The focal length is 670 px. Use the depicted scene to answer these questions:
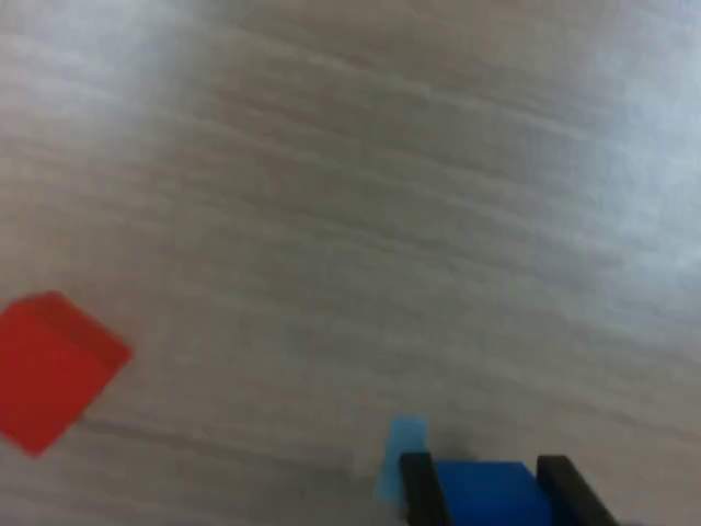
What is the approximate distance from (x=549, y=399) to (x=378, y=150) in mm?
82

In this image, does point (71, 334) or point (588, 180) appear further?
point (588, 180)

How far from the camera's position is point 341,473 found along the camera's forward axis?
179 millimetres

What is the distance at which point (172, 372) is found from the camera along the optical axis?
0.172m

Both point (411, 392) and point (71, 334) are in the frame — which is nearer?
point (71, 334)

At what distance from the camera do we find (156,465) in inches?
6.82

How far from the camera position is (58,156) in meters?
0.164

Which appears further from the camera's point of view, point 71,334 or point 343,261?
point 343,261

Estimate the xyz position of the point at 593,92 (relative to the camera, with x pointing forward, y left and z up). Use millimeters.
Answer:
(178, -64, 45)

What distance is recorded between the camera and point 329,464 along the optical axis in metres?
0.178

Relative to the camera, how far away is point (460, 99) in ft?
0.571

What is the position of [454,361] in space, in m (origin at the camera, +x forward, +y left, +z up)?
(0.180, -0.028, -0.026)

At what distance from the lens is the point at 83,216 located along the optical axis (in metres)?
0.166

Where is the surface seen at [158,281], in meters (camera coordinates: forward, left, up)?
(0.169, 0.048, -0.004)

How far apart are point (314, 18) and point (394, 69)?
24mm

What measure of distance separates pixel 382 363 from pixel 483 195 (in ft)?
0.170

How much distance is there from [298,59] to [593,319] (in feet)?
0.342

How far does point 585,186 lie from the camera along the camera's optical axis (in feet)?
0.590

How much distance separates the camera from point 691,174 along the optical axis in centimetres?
18.3

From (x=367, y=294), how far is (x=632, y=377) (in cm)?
7.7

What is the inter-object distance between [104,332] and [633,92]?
0.149 m
